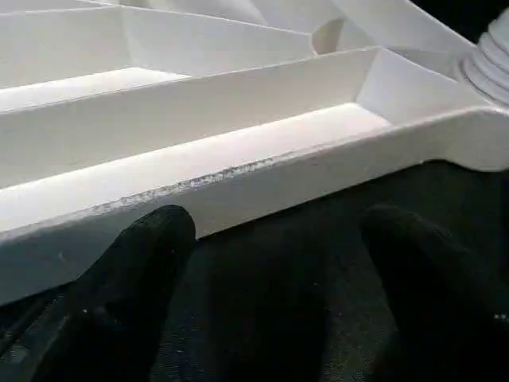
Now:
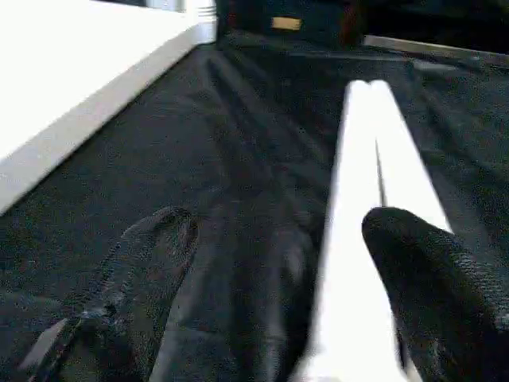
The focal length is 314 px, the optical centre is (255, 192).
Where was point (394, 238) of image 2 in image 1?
on the gripper
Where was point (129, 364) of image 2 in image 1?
on the gripper
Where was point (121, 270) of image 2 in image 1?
on the gripper
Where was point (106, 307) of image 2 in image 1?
on the gripper
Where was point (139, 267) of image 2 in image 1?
on the gripper
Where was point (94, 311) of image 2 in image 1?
on the gripper
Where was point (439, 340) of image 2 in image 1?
on the gripper
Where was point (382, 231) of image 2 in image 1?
on the gripper
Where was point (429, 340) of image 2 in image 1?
on the gripper
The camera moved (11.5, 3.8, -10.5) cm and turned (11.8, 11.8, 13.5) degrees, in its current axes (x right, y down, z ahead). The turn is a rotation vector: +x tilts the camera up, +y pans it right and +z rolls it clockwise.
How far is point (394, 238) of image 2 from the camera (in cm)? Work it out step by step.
In image 1: it moves with the camera, so can't triangulate
Estimated depth ≈ 8.3 cm
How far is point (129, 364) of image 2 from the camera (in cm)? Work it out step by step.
In image 1: it moves with the camera, so can't triangulate
Estimated depth ≈ 6.5 cm
